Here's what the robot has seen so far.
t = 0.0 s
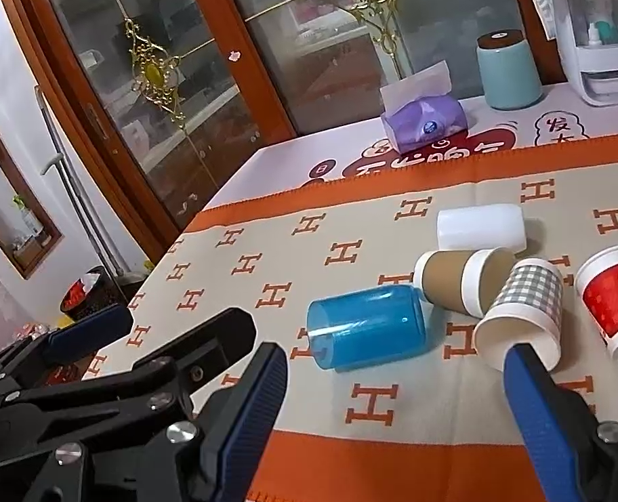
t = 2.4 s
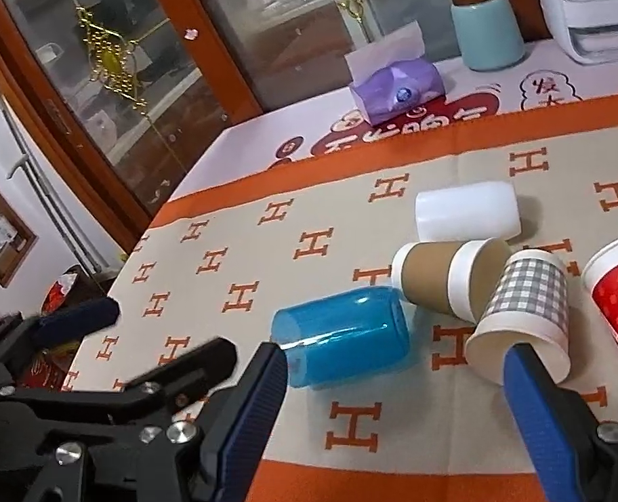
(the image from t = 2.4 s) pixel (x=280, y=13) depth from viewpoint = 76.6 cm
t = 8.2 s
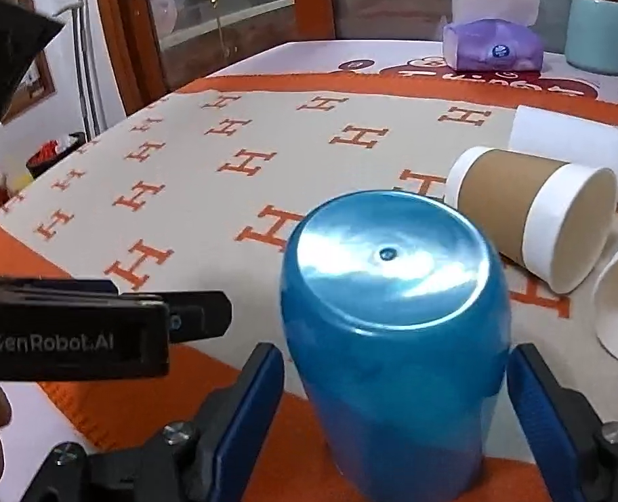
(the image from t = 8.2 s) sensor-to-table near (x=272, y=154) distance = 38.2 cm
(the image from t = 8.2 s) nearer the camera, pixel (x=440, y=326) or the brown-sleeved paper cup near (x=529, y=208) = pixel (x=440, y=326)
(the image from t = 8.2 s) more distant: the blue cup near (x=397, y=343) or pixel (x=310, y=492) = pixel (x=310, y=492)
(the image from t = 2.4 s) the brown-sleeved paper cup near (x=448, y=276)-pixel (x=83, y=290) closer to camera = the brown-sleeved paper cup near (x=448, y=276)
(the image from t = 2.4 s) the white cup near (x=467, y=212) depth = 32.9 cm
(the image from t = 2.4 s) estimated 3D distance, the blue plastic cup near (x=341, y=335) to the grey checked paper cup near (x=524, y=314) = 14.1 cm
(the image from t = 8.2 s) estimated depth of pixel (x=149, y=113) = 60.1 cm
